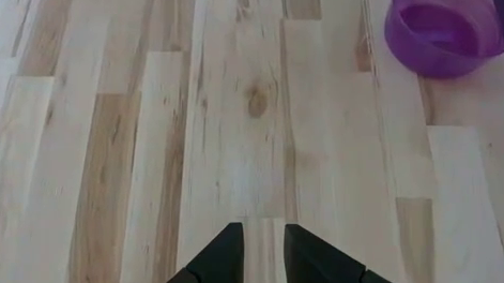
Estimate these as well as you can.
Looking at the gripper, is the purple bowl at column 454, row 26 off to its left or its right?
Answer: Right.
Question for the scene: gripper goes 6.6 inches ahead in its facing direction — is the purple bowl still beyond it? (yes/no)
Answer: Yes.
In the wrist cam, what up/down offset separates the end effector's pointing axis from the purple bowl (inches)?
Answer: Up: 3.5 inches.
